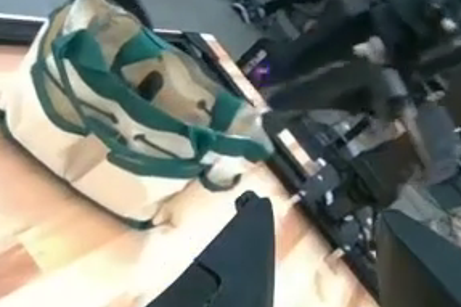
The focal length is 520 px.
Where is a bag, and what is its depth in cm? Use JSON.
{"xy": [116, 111], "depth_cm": 38.7}
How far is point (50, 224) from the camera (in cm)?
42.1
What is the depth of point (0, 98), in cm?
45.8
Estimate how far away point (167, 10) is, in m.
3.256
